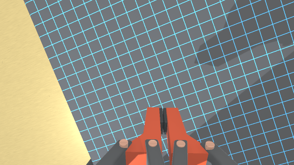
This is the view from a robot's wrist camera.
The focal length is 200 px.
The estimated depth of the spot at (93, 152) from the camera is 19 cm.
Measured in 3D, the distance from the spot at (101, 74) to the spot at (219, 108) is 11 cm.
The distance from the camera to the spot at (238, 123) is 17 cm.
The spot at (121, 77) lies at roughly 18 cm from the camera.
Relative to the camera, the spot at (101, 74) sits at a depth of 18 cm.
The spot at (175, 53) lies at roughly 17 cm from the camera.
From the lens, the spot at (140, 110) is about 18 cm away.
